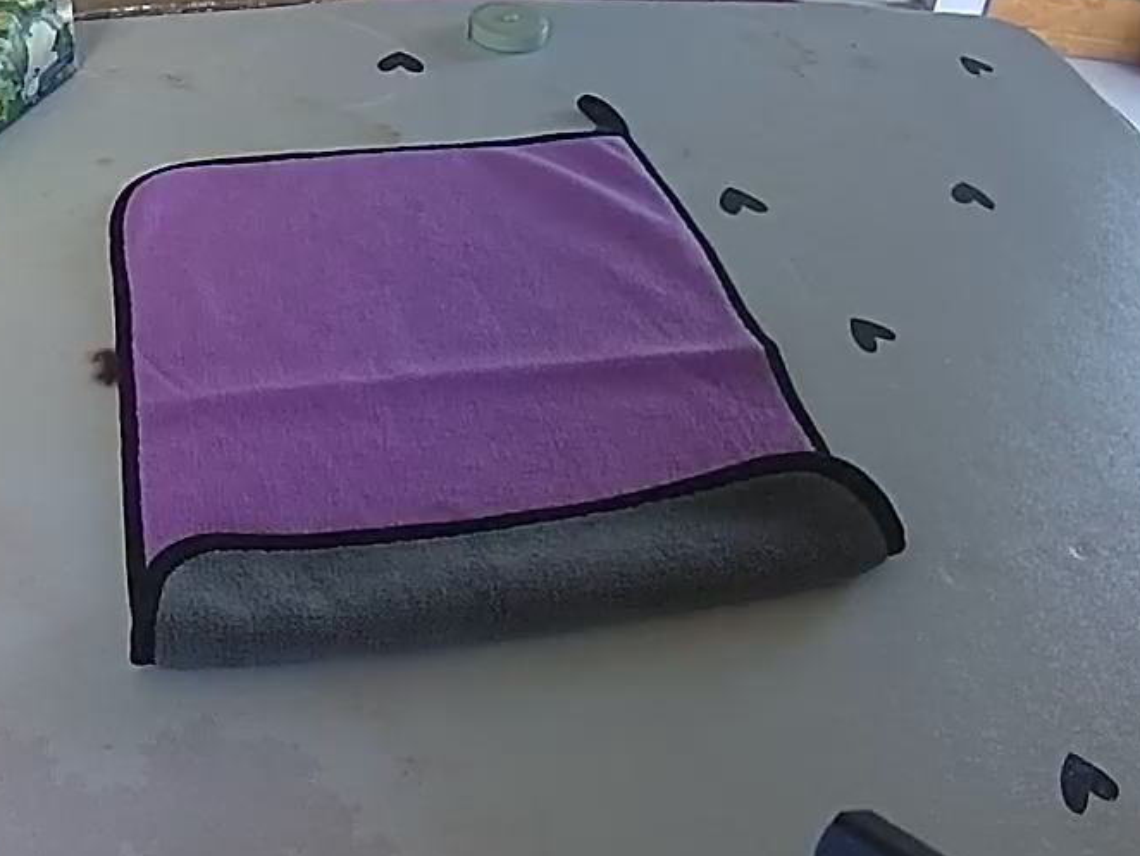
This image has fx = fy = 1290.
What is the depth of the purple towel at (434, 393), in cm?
57.4
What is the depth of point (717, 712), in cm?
44.7
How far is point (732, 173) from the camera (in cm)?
68.2
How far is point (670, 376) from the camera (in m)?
0.558
